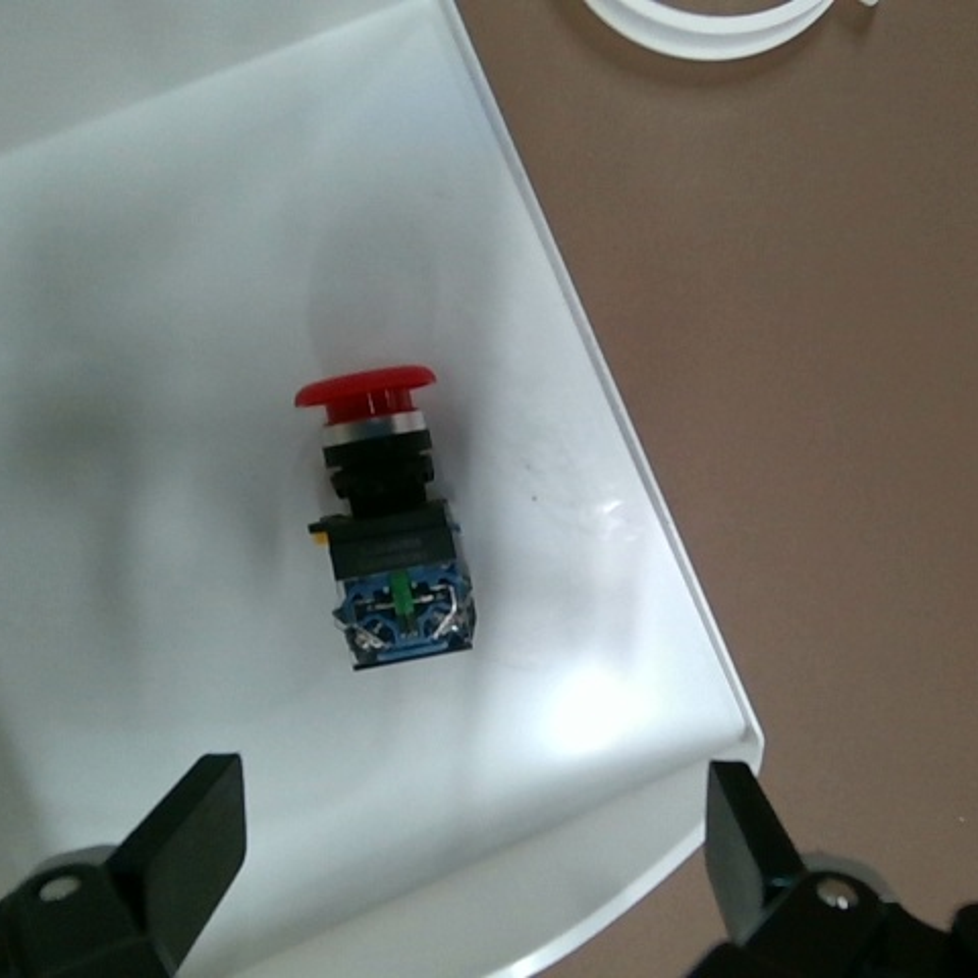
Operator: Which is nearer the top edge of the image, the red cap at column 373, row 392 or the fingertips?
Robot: The red cap at column 373, row 392.
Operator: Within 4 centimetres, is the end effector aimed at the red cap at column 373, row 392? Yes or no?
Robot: No.
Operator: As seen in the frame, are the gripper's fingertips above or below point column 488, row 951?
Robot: Above.
